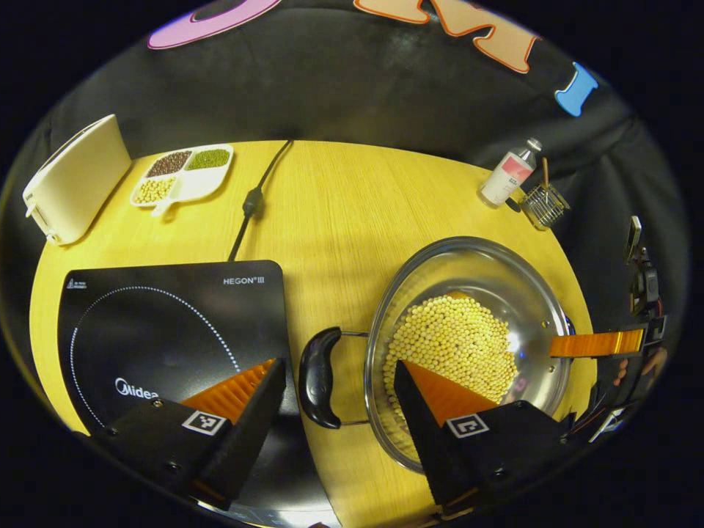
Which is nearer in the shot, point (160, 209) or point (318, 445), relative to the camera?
point (318, 445)

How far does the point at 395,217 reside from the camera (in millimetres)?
322

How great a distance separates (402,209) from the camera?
33.4cm

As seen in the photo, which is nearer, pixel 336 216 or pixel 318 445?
pixel 318 445

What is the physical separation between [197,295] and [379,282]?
0.186m

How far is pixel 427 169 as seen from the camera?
16.38 inches

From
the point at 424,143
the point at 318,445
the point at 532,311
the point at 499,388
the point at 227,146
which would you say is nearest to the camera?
the point at 318,445

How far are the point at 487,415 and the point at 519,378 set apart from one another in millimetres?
222

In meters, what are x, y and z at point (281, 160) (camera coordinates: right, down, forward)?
(-0.112, -0.190, 0.332)

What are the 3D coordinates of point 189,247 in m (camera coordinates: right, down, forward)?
(-0.185, -0.023, 0.221)

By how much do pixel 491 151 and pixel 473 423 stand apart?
0.611 meters

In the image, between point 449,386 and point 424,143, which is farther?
point 424,143

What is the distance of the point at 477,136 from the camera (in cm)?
40.1

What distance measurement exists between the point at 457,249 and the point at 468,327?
10.2cm

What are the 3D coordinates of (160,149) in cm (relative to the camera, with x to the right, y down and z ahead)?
(-36.3, -25.5, 28.4)

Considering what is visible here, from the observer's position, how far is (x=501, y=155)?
442mm

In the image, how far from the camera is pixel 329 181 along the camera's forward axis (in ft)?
1.080

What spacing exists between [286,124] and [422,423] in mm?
462

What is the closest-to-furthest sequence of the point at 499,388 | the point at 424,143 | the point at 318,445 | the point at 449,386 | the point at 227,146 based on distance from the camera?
the point at 449,386 → the point at 318,445 → the point at 499,388 → the point at 227,146 → the point at 424,143

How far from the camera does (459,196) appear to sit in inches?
15.70

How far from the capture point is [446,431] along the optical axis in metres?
0.063

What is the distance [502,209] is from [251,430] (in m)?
0.569

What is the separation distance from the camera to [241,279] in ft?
0.559
